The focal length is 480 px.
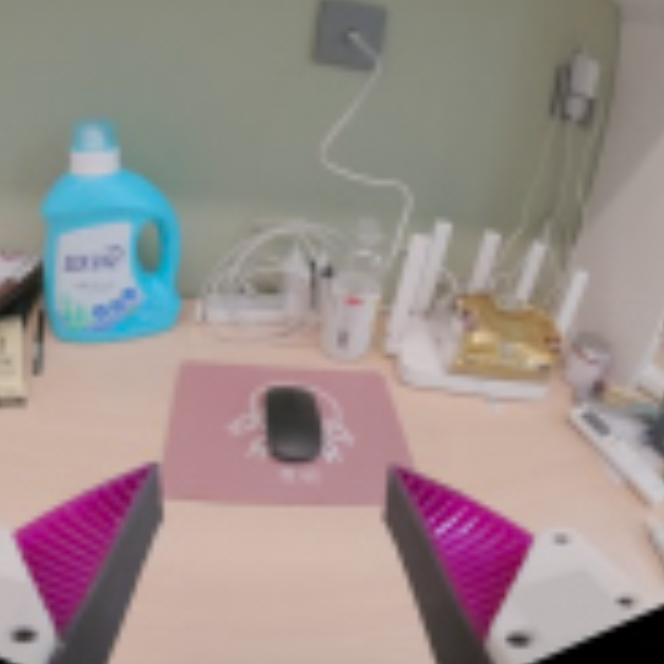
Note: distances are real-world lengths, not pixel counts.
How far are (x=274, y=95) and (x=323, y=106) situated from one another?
6.7 centimetres

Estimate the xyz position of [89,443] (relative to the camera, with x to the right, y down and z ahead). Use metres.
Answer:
(-0.243, 0.118, 0.432)

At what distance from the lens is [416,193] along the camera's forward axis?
67.2cm

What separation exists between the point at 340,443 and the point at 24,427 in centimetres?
34.3

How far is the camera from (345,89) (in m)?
0.57

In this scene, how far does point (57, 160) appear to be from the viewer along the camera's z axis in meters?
0.55

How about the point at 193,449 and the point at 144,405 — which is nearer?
the point at 193,449

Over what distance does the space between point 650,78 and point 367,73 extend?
18.19 inches

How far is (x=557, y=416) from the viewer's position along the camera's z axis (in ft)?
2.01

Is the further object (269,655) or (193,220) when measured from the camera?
(193,220)

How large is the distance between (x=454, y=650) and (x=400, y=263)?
0.68m

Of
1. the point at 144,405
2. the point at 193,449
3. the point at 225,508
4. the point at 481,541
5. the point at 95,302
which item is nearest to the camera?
the point at 481,541

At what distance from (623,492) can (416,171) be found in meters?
0.53

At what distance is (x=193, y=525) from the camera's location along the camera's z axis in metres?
0.39

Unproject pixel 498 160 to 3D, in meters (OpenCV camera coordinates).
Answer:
(0.260, -0.255, 0.665)

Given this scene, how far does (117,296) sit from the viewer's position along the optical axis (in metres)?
0.54

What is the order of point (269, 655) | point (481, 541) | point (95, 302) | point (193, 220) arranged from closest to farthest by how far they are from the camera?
point (481, 541) < point (269, 655) < point (95, 302) < point (193, 220)

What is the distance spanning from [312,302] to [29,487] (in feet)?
1.42

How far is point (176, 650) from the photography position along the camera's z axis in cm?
28.4

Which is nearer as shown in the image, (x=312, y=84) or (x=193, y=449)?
(x=193, y=449)

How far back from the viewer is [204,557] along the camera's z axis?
0.36 meters

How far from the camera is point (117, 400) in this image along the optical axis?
19.41 inches

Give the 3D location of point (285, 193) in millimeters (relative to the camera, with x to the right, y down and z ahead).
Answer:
(-62, -192, 638)
